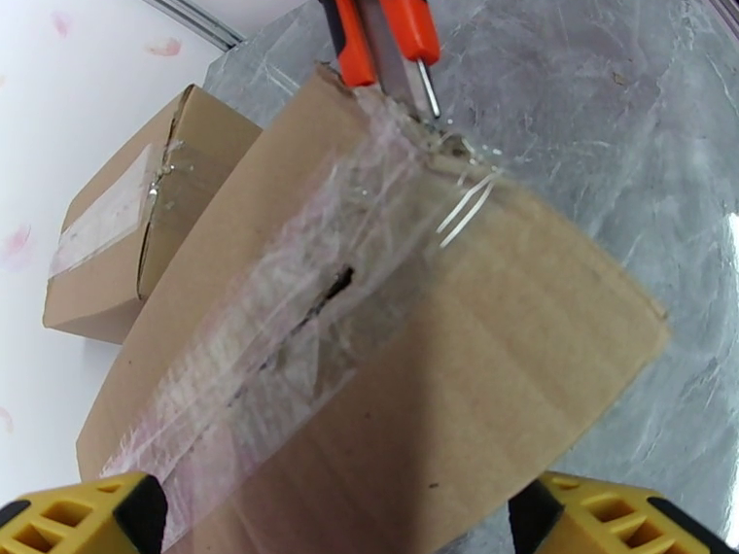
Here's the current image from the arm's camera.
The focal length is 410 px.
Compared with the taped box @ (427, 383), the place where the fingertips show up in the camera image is lower.
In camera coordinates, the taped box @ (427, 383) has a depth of 3.0 inches.
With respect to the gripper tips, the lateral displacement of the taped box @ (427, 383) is 0.6 inches to the right.
